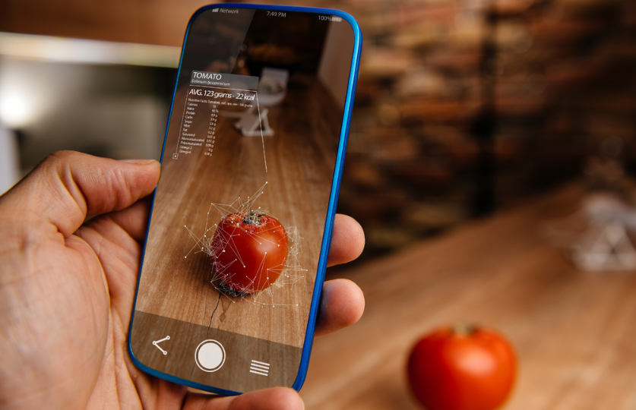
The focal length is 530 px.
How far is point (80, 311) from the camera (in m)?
0.19
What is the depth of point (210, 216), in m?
0.20
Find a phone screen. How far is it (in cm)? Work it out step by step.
Position in the image: (242, 197)
Endpoints: (206, 383), (279, 12)
Apparent span = √((279 − 206)² + (383 − 12)²) = 378 px
True span ≈ 14.2 cm
Distance = focal length × true span / apparent span = 530 × 14.2 / 378 = 19.9 cm
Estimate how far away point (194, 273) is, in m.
0.20
